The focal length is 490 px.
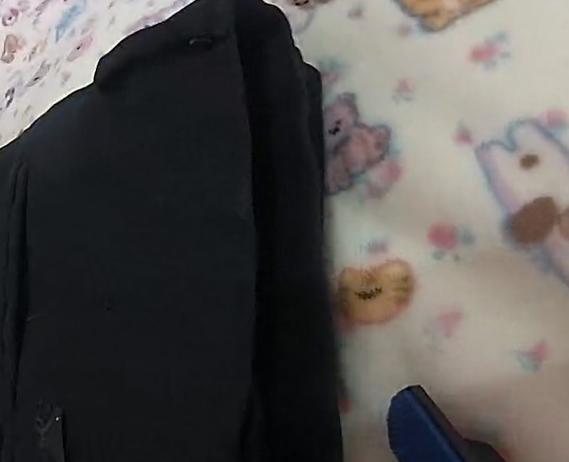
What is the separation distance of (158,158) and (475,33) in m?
0.100

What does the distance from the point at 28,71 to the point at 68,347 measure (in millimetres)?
298

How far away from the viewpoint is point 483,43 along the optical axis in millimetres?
123

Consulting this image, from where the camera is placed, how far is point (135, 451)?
0.112 meters

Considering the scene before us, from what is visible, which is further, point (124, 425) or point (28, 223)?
point (28, 223)

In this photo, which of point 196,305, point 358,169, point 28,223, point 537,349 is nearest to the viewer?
point 537,349

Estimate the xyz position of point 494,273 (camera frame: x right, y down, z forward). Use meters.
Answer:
(0.050, 0.009, 0.107)

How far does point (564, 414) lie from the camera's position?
0.087 meters

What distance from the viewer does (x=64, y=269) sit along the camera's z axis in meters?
0.152

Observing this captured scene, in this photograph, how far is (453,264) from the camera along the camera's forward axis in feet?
0.373

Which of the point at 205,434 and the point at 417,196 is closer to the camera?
the point at 205,434

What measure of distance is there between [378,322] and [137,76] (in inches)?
4.14

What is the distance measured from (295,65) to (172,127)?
0.041 meters

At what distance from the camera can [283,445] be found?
0.348ft

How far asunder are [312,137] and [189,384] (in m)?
0.077

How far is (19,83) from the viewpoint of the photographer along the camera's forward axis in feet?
1.140

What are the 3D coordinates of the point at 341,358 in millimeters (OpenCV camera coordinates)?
(15, 32, 122)

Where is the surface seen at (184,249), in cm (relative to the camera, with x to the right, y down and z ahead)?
(-2.6, 0.5, 12.3)

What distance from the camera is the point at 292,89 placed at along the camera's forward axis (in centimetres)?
13.5

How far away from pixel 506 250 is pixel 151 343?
0.091m

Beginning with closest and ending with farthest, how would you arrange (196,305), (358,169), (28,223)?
(196,305)
(358,169)
(28,223)

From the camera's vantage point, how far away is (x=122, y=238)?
0.137 m

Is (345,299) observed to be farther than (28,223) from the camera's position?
No
